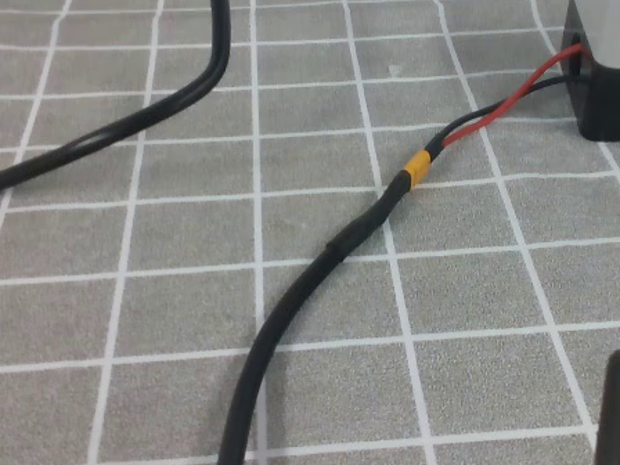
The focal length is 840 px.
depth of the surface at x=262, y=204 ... 13.0in
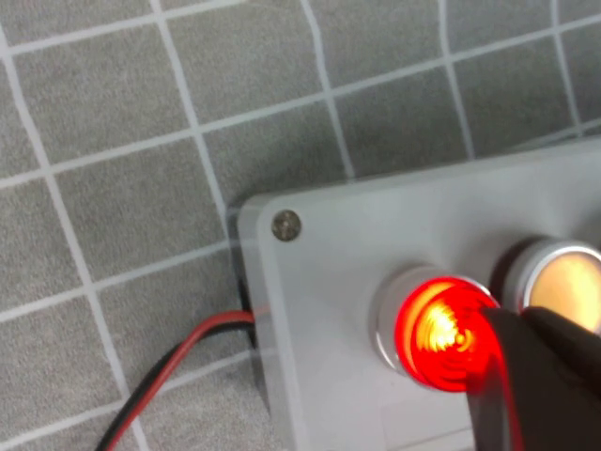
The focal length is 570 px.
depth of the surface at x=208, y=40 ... 7.4in
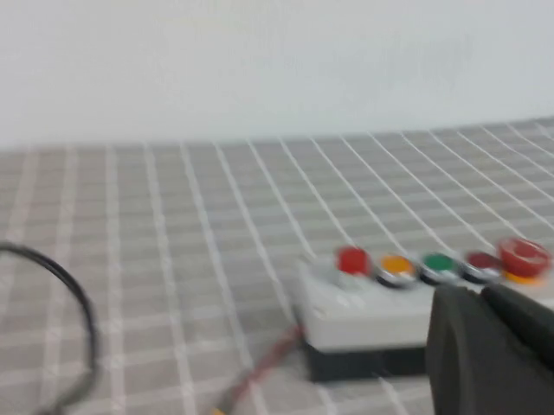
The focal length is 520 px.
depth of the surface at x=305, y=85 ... 29.9in
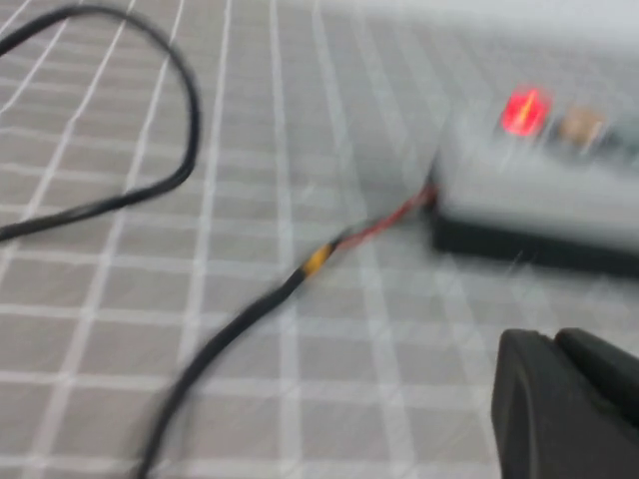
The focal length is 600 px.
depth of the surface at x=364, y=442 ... 10.3in
